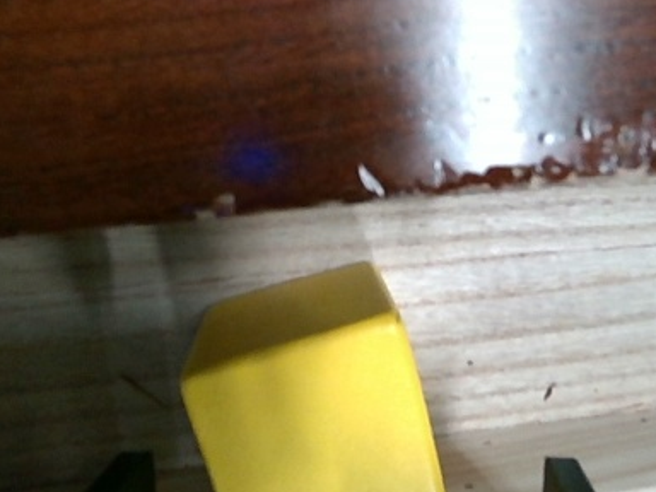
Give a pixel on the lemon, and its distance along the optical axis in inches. This image doesn't seem to have a lemon in it.
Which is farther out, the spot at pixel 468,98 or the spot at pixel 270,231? Ranking the spot at pixel 468,98 and the spot at pixel 270,231 by depth, the farther comes out as the spot at pixel 270,231.
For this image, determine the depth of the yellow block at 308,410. The yellow block at 308,410 appears at a camera distance of 5.6 in.
